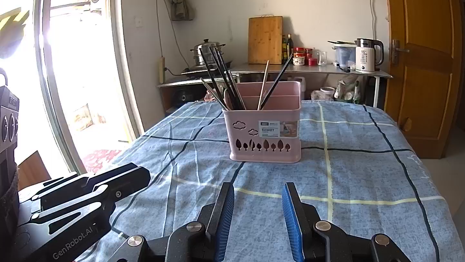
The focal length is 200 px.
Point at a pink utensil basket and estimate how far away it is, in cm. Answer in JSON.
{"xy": [266, 135], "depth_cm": 37.6}
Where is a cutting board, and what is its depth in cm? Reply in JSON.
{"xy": [266, 30], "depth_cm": 154.8}
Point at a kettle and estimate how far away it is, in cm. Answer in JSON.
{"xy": [366, 46], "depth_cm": 107.0}
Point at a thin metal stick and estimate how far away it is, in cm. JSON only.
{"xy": [260, 100], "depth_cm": 34.7}
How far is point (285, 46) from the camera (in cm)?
157.7
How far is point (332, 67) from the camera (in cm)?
136.4
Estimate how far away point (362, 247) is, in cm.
6.6
